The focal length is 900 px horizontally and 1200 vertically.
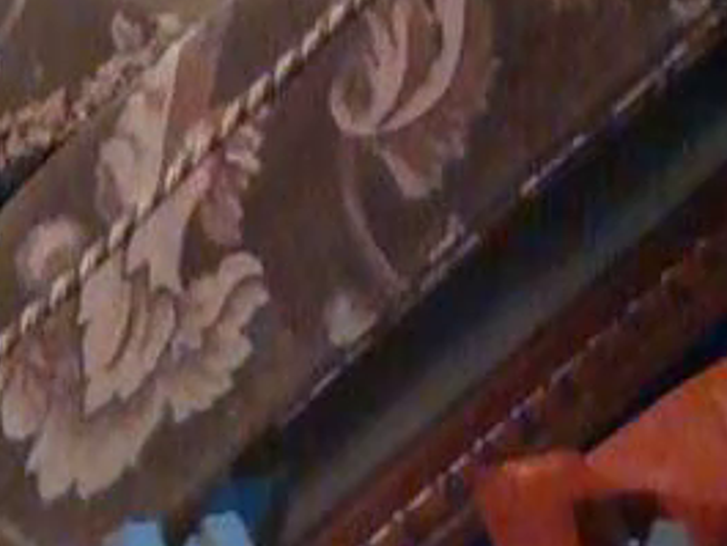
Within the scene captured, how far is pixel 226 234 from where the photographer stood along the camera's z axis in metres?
0.631

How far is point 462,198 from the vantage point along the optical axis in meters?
0.652

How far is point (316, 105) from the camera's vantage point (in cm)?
63.8

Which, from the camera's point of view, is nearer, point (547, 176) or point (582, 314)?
point (547, 176)

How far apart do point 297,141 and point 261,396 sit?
5.44 inches

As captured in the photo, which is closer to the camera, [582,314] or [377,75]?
[377,75]

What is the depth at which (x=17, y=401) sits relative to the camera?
61.7 cm

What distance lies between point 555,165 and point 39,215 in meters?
0.377

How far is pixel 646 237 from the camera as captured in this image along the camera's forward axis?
2.593ft

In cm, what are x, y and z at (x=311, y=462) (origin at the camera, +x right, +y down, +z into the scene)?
(-4.2, 11.7, 75.2)

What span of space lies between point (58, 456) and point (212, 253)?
5.73 inches

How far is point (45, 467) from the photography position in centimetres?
61.8

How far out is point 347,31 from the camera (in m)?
0.642

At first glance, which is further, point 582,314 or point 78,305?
point 582,314

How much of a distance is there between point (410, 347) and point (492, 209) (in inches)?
5.39

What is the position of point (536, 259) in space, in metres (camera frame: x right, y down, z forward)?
(0.150, -0.010, 0.771)

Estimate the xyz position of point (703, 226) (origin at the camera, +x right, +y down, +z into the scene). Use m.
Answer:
(0.306, -0.032, 0.792)

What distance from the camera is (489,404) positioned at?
0.772m

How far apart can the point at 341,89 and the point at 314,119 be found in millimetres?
26

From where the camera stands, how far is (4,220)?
665 mm

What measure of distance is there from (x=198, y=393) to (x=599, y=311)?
0.359 metres
